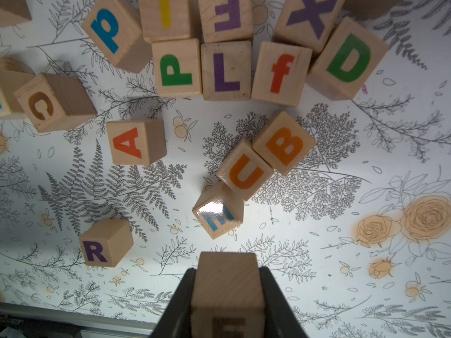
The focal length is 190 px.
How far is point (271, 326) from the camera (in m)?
0.067
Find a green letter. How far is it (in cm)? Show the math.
Position in the image: (353, 44)
Edge pixels: (338, 51), (365, 69)
Size in pixels = √((365 - 338)² + (69 - 51)²) = 32 px
Real size ≈ 1.8 cm
Depth = focal length × real size / size in pixels = 190 × 1.8 / 32 = 10.7 cm
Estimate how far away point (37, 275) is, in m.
0.227
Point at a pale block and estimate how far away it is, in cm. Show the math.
Position in the image: (227, 302)
Edge pixels: (192, 294), (263, 294)
Size in pixels = 263 - 192 = 71 px
Real size ≈ 2.8 cm
Depth = focal length × real size / size in pixels = 190 × 2.8 / 71 = 7.5 cm
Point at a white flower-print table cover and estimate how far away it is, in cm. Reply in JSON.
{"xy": [369, 231], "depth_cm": 16.3}
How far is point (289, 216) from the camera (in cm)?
16.8
